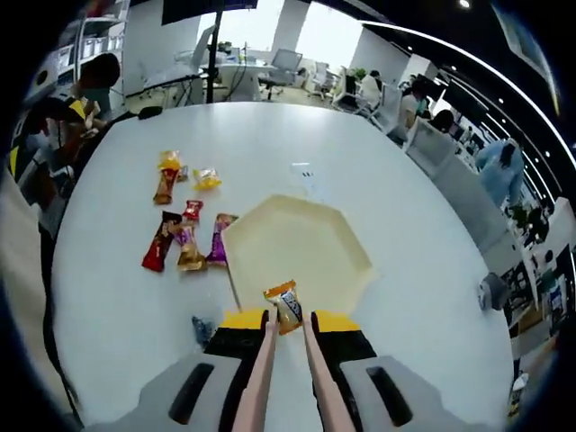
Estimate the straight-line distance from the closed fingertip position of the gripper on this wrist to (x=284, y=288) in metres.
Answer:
0.02

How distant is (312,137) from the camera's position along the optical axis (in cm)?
53.7

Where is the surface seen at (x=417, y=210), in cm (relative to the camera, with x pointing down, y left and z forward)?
(-3.5, -35.3, 45.2)

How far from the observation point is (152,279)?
201 mm

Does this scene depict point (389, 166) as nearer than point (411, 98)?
Yes

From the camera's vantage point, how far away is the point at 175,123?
0.44m

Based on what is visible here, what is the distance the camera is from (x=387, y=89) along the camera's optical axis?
4.940 feet

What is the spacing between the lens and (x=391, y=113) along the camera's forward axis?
5.176ft

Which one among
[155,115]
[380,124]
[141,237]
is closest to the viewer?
[141,237]

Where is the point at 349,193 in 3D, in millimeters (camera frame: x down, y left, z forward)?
(-63, -128, 405)

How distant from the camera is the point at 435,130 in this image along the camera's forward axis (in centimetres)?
107.0

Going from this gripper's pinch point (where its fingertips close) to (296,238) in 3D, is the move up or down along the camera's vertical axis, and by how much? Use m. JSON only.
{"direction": "up", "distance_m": 0.031}

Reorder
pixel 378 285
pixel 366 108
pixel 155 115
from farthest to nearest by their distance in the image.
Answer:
pixel 366 108 → pixel 155 115 → pixel 378 285

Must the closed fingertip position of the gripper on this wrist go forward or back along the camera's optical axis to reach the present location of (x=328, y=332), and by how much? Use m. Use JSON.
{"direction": "back", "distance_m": 0.052}

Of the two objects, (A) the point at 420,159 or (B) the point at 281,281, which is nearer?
(B) the point at 281,281

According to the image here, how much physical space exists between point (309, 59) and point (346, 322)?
519.6 centimetres

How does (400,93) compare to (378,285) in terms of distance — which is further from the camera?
(400,93)

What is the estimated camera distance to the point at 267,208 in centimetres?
29.8

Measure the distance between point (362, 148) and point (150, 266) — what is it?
661 mm

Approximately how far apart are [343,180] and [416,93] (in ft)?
6.48

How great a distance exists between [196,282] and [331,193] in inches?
11.91

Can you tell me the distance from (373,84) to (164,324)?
3.50m

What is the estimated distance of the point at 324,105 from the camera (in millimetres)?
3314

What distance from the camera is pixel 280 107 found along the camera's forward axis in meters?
0.66

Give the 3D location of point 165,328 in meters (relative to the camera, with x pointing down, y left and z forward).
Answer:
(0.131, 0.157, 0.170)

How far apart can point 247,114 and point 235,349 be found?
650 mm

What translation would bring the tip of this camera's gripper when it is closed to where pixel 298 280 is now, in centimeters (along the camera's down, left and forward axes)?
(2.4, 0.2, 12.6)
